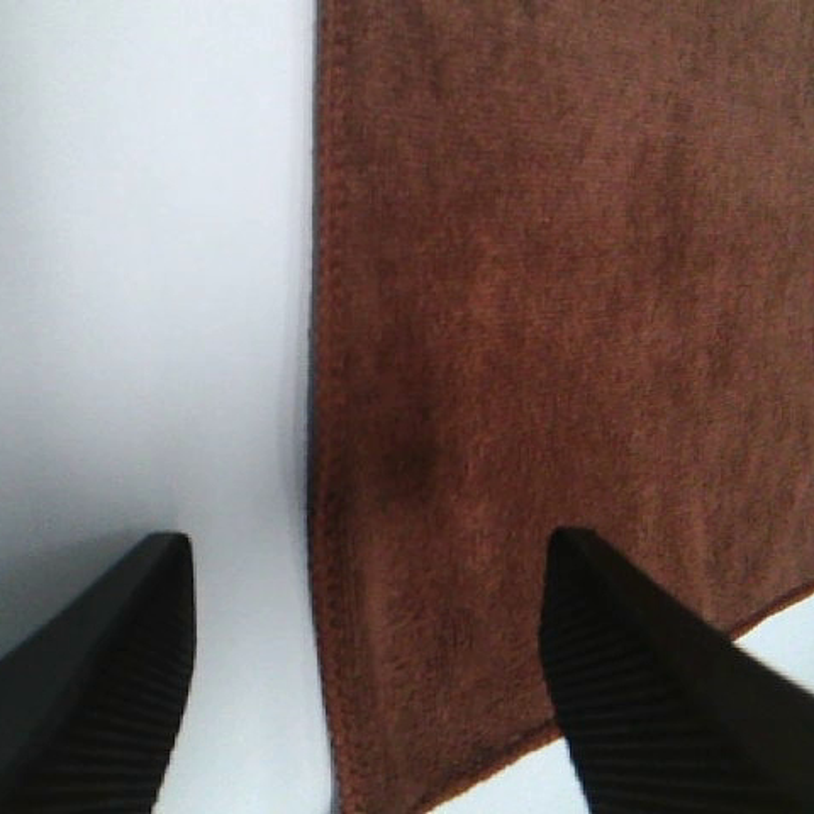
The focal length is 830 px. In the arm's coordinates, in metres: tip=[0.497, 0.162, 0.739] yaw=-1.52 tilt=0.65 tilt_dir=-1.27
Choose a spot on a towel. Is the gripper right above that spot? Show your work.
Towel: pixel (606, 306)
Going straight down, the gripper lands at: (288, 541)
Gap right in the image ≈ 0.085 m
Gap up in the image ≈ 0.033 m
Image right, in the arm's axes = (cos(yaw), sin(yaw)) = (cos(-1.52), sin(-1.52)) = (0.051, -0.999)
Image up, in the arm's axes = (-sin(yaw), cos(yaw)) = (0.999, 0.051)
Move = gap right × image right + gap up × image up = 0.085 × (0.051, -0.999) + 0.033 × (0.999, 0.051) = (0.037, -0.083) m
New position = tip + move = (0.497, 0.162) + (0.037, -0.083) = (0.534, 0.079) m
Distance to move = √(0.037² + (-0.083)²) = 0.091 m
Lined up (within 0.02 m)? 0.091 ≥ 0.02, so no
